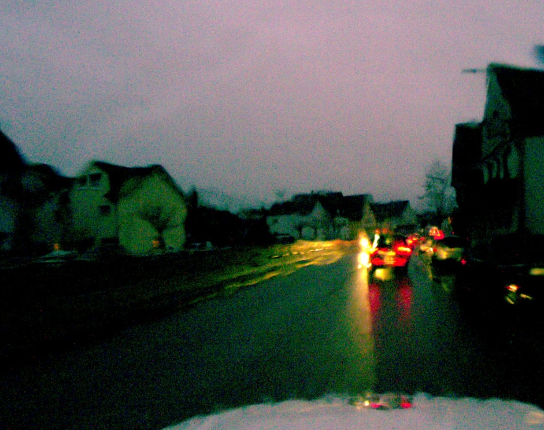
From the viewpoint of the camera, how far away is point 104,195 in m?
42.0

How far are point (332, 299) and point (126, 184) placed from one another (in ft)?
117

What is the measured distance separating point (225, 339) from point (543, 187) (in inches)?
629

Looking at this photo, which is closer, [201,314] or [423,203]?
[201,314]

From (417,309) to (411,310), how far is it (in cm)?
17

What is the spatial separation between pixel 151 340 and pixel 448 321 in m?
4.85

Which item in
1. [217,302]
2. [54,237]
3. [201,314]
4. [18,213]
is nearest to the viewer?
[201,314]

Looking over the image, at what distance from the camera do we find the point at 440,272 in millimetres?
15492

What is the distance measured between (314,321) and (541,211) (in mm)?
14001

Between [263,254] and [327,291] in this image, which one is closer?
[327,291]

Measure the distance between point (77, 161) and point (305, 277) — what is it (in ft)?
110

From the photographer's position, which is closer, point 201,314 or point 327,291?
point 201,314

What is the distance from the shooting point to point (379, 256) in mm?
15791

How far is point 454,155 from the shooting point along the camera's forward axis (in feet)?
130

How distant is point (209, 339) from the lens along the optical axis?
689cm

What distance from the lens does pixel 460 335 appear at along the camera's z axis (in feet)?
19.5

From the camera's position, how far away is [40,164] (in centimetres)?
3438

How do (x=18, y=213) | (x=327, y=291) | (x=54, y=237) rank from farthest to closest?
(x=54, y=237), (x=18, y=213), (x=327, y=291)

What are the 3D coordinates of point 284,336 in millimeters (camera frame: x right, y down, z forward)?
(243, 1914, 6866)

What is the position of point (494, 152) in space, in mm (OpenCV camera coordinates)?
(11581, -3302, 20497)

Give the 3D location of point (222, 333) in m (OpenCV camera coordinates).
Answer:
(-0.73, 1.90, 7.22)

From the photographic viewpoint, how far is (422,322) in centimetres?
704

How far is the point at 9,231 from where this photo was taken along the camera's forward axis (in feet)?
107
